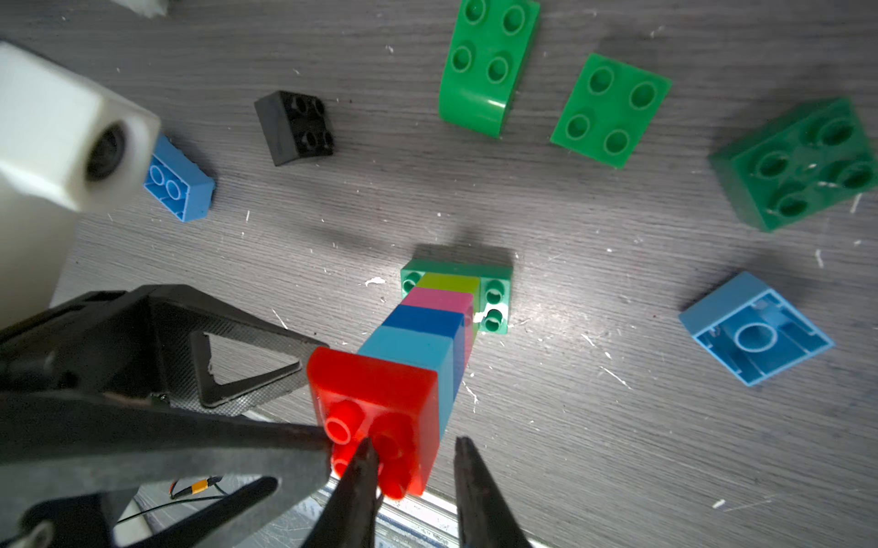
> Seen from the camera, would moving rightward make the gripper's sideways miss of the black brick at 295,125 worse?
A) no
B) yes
B)
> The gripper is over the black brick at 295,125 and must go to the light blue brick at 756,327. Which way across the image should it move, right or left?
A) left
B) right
B)
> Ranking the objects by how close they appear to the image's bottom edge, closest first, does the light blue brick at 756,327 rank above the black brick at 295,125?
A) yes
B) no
A)
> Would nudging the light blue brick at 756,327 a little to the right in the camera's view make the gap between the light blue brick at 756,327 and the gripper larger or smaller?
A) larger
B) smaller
A)
